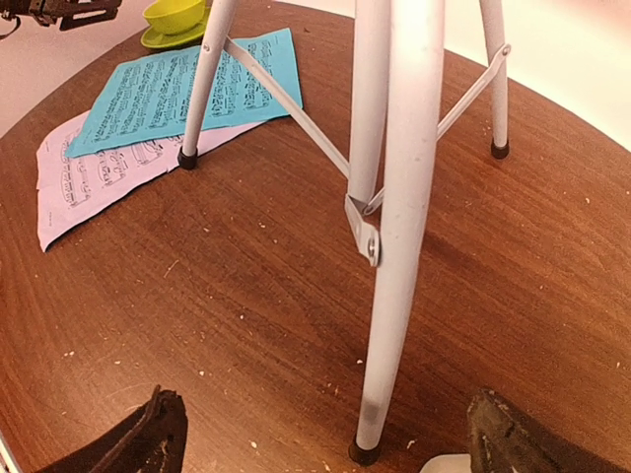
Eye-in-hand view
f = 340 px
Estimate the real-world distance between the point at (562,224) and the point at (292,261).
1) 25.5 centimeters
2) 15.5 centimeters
1

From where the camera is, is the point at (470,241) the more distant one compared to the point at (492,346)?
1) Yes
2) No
1

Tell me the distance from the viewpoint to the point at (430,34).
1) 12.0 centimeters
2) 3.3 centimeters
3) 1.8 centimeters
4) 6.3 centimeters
4

